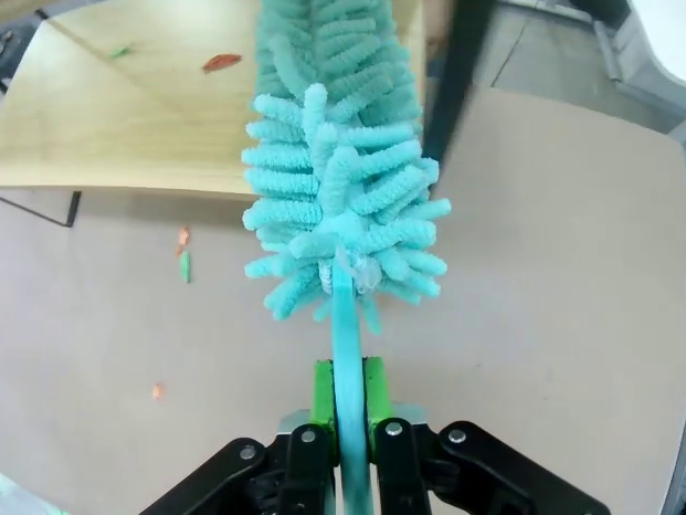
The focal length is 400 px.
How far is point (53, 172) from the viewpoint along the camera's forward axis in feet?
0.86

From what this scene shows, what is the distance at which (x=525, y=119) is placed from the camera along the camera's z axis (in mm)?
389

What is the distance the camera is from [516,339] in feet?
1.17

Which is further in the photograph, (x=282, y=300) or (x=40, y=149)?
(x=40, y=149)

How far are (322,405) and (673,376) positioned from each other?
0.42 meters

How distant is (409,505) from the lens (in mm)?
75

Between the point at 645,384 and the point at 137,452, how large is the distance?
1.915ft

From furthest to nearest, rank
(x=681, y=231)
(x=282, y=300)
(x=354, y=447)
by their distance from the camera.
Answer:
(x=681, y=231) > (x=282, y=300) > (x=354, y=447)

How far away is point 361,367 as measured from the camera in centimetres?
12.6

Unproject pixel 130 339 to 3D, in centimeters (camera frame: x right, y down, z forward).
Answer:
(-25.6, 9.8, 43.4)

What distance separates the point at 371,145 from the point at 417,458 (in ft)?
0.33

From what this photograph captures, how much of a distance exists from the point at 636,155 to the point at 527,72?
1.15 m

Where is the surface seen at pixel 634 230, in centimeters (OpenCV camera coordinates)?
(30.6, -3.1, 34.5)

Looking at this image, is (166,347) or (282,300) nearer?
(282,300)

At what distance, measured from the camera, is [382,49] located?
0.15m

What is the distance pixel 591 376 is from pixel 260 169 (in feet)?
1.20

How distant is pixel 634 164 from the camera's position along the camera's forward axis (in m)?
0.36

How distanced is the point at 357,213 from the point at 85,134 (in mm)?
260

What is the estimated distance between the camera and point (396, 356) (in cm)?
37.5

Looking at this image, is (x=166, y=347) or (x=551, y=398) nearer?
(x=551, y=398)

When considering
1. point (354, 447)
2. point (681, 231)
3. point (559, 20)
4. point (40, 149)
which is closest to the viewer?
point (354, 447)

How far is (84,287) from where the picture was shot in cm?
46.1

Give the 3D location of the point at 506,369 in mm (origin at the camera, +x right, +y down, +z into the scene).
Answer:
(157, 106, 353)
